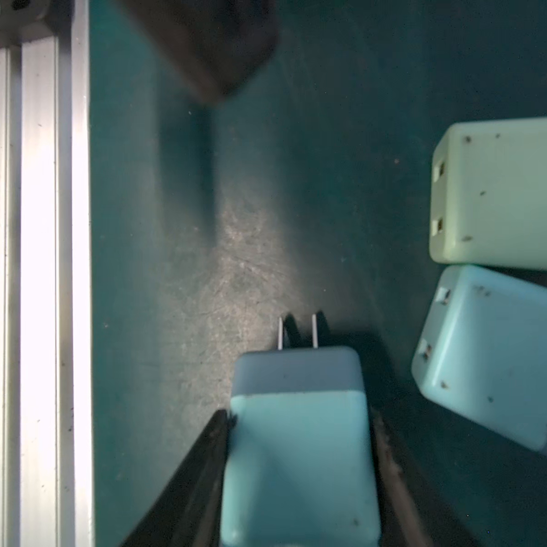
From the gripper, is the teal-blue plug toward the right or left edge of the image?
right
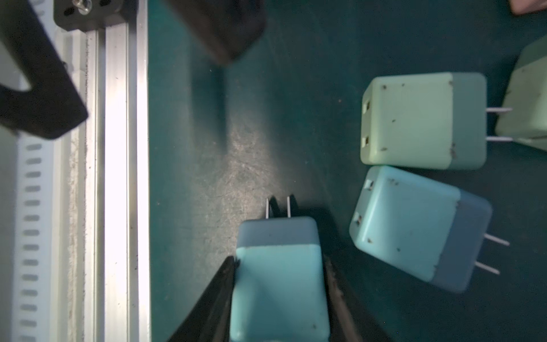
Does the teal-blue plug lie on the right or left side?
right
